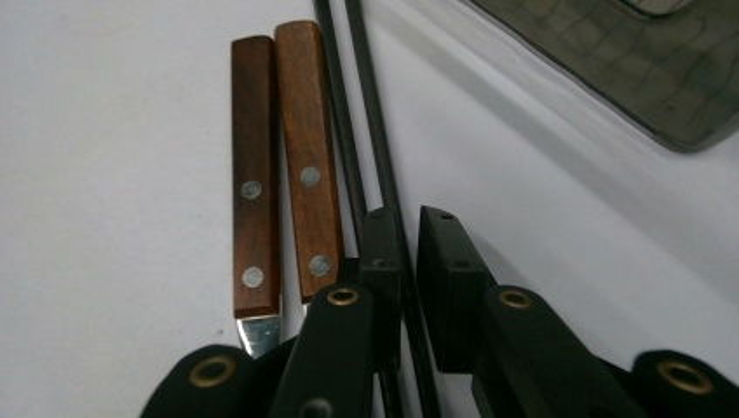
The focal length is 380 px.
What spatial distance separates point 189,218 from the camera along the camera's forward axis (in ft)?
0.395

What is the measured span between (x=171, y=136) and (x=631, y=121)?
0.513 feet

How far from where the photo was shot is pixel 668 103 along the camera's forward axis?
11.4 cm

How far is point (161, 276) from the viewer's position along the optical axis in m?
0.114

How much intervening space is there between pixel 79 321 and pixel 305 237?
72mm

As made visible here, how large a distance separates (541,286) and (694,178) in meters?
0.063

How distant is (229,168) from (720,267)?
152mm

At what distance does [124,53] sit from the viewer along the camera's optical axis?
0.475 ft

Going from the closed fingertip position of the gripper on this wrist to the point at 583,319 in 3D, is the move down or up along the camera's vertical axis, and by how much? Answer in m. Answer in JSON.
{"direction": "down", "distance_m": 0.024}

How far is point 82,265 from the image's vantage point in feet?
0.383

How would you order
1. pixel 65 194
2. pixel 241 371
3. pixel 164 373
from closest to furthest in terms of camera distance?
1. pixel 241 371
2. pixel 164 373
3. pixel 65 194

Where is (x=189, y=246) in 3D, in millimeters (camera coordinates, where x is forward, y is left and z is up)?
(117, 56, -12)

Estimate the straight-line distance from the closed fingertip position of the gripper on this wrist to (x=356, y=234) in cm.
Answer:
1.3

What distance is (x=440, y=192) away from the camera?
121mm

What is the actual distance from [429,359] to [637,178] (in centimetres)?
9.0

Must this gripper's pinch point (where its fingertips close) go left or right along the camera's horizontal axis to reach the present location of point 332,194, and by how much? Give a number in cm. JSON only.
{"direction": "left", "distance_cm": 2.0}

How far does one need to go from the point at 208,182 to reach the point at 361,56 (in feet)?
0.230

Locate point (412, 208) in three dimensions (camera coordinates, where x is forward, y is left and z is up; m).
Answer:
(0.120, -0.014, 0.000)

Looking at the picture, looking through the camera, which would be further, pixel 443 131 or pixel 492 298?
pixel 443 131

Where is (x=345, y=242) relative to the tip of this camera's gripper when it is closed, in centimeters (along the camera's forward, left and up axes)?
(0.1, 1.6, -0.4)

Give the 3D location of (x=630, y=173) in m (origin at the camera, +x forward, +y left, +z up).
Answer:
(0.121, -0.084, 0.011)

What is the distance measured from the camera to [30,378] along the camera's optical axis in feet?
0.347

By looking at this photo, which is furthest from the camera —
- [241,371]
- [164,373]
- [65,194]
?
[65,194]

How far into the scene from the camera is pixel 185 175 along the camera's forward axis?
12.6 centimetres

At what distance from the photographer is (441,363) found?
76mm

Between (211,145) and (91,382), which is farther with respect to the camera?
(211,145)

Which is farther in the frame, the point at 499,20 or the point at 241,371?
the point at 499,20
